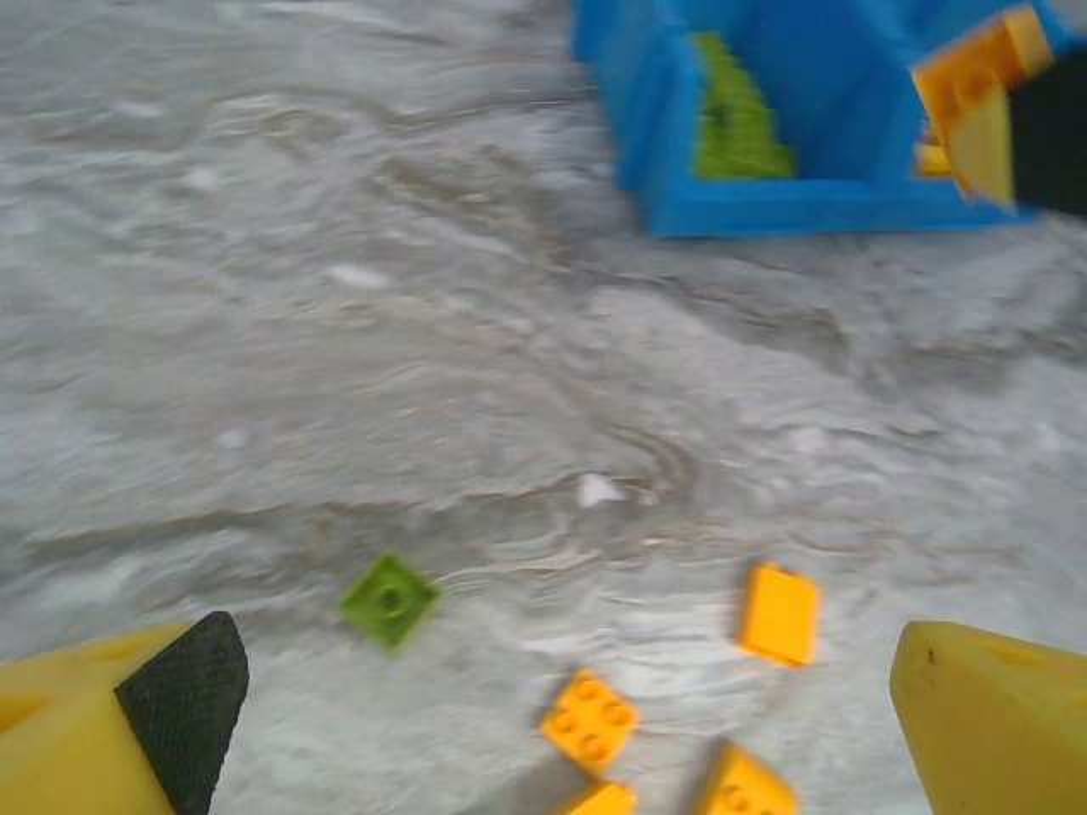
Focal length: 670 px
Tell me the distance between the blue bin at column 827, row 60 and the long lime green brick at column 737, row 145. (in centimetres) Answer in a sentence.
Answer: From the blue bin at column 827, row 60 to the long lime green brick at column 737, row 145 it is 8.0cm.
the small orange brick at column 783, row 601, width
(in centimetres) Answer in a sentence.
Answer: To fit around the small orange brick at column 783, row 601, the fingers should spread 3.4cm.
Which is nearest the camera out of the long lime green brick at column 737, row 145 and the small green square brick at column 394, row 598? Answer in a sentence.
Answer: The long lime green brick at column 737, row 145 and the small green square brick at column 394, row 598 differ in depth, and the closer of them is the small green square brick.
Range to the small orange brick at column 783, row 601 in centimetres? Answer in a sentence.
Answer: The camera's distance to the small orange brick at column 783, row 601 comes out to 31.6cm.
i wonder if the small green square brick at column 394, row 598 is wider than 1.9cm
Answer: Yes.
